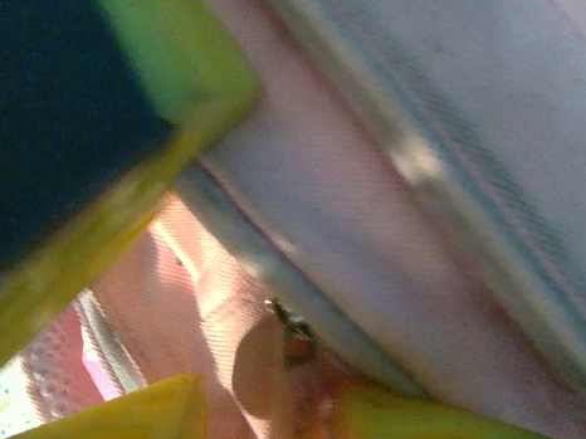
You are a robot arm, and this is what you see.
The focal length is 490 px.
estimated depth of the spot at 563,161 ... 7.1 cm.
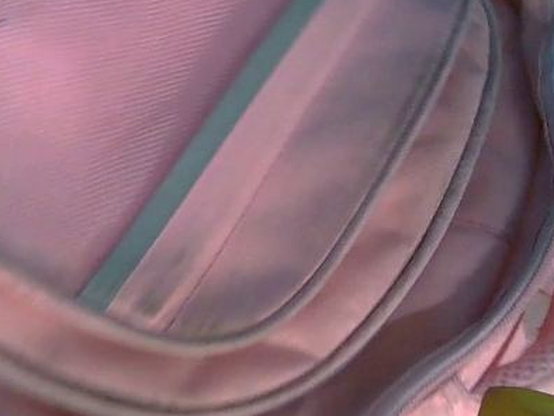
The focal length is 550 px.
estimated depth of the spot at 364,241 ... 18.7 cm.
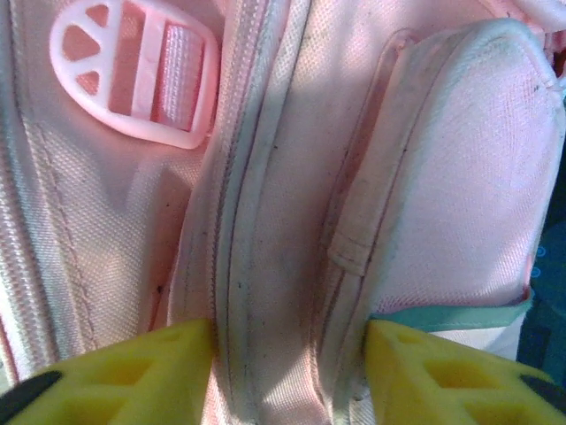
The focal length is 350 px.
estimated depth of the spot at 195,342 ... 7.9 cm.
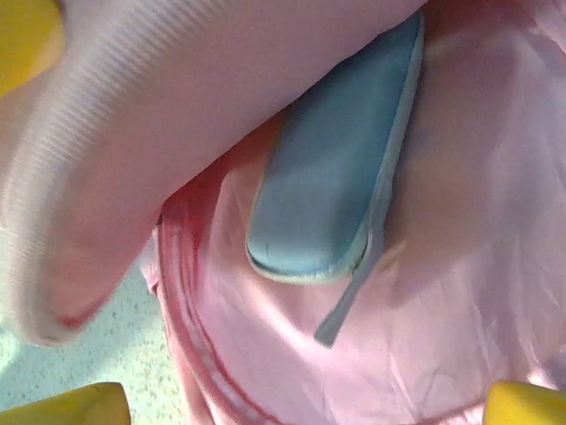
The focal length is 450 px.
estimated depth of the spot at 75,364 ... 40.4 cm.
